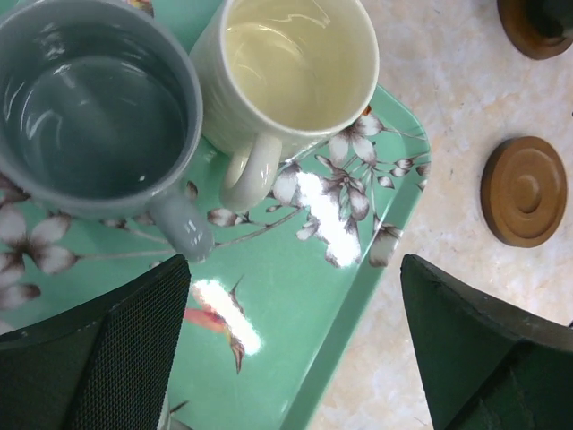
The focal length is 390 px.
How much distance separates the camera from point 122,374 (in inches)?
3.67

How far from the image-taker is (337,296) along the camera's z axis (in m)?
0.30

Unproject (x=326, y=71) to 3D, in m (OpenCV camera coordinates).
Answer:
(0.027, -0.098, 0.262)

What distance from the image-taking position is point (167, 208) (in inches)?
7.16

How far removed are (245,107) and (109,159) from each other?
10.6 cm

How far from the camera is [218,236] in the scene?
0.27 metres

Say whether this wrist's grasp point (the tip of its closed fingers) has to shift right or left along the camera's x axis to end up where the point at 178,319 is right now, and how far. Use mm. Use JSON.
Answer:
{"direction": "left", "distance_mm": 41}

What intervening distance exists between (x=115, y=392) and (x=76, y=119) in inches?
7.67

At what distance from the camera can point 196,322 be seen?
26.5 cm

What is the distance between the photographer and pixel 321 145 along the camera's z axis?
0.971ft

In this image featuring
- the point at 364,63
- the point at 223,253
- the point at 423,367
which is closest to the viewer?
the point at 423,367

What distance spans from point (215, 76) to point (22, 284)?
166mm

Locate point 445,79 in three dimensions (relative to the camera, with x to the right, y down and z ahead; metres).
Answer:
(0.143, -0.122, 0.344)

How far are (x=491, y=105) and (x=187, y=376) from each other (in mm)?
355

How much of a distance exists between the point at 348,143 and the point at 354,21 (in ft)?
0.34

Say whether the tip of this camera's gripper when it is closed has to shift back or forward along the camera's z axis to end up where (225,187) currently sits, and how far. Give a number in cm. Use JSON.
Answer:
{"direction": "forward", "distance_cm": 9.2}

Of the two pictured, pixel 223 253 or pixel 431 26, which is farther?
pixel 431 26

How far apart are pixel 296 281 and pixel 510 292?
0.777 feet

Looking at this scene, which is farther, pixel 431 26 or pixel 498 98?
pixel 498 98

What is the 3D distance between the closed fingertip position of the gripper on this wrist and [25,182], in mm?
112

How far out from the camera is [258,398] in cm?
28.3

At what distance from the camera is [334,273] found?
30.3 cm

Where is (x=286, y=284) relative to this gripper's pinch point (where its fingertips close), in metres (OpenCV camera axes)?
(-0.003, 0.032, 0.139)

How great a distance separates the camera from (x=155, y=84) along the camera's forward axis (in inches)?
9.51

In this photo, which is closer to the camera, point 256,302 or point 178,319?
point 178,319

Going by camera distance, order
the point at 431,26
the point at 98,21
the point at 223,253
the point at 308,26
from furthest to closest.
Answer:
the point at 431,26 > the point at 223,253 > the point at 308,26 > the point at 98,21

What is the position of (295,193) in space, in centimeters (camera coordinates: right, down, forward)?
(0.7, -1.6, 28.9)
